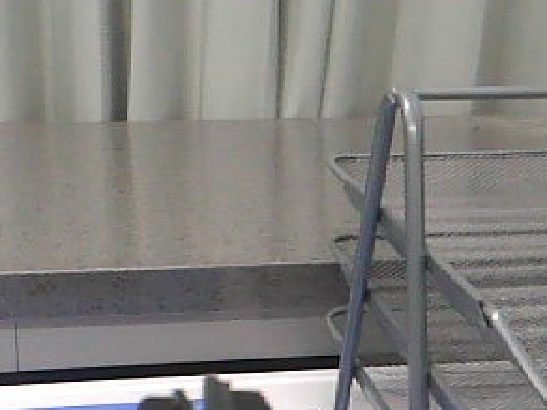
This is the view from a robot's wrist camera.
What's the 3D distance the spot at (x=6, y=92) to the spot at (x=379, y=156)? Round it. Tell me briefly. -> About 79 cm.
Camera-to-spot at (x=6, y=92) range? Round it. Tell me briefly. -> Depth: 117 cm.
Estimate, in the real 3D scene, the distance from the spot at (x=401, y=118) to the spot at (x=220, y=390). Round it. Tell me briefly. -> About 39 cm.
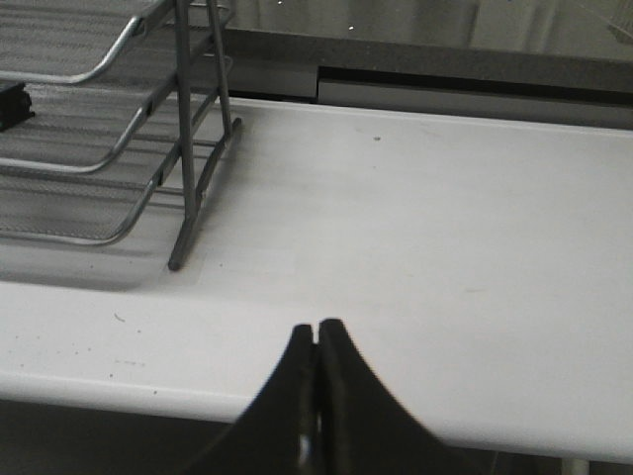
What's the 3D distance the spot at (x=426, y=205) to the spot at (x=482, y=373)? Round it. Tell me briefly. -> About 20 cm.
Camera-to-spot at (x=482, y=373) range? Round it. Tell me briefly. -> Depth: 34 cm.
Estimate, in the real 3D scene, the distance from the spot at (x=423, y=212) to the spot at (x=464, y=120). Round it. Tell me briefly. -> About 24 cm.
